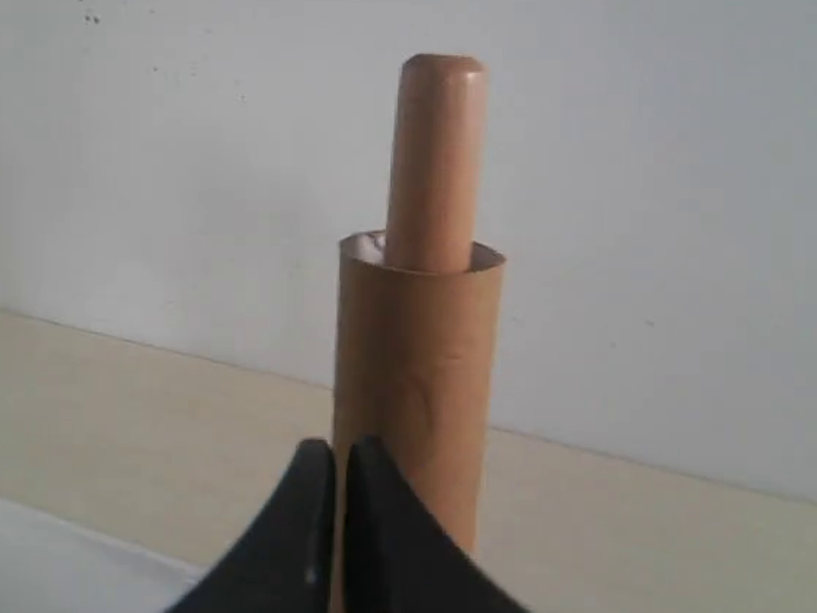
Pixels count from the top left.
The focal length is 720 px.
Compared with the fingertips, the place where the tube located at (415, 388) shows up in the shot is higher.
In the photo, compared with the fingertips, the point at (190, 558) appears lower.
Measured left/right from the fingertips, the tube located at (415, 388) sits 2.0cm to the right.
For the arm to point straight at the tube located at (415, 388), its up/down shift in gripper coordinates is 2.1cm down.
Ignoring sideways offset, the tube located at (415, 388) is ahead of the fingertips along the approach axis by 7.6cm.
